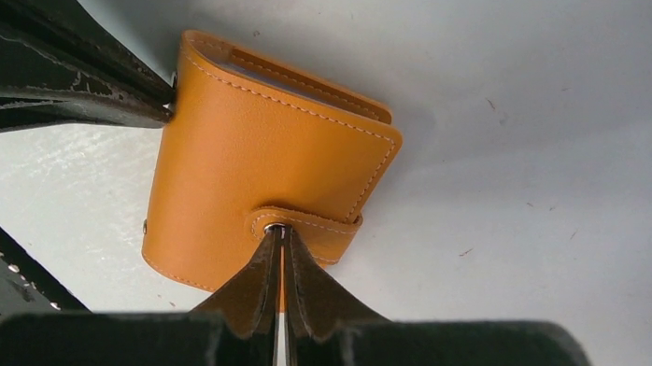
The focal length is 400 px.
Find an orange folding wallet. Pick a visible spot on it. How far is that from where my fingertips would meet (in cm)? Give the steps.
Where the fingertips would meet: at (281, 235), depth ≈ 14.9 cm
Orange folding wallet: at (280, 145), depth ≈ 12.8 cm
Forward = object depth - fingertip depth = 12.8 - 14.9 = -2.1 cm
Right of the fingertips ≈ 0.0 cm
Down from the fingertips ≈ -3.1 cm
Distance = √(forward² + right² + down²) = √((-2.1)² + 0.0² + (-3.1)²) = 3.7 cm
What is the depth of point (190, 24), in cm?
12.9
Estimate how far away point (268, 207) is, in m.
0.140
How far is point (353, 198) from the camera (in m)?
0.140
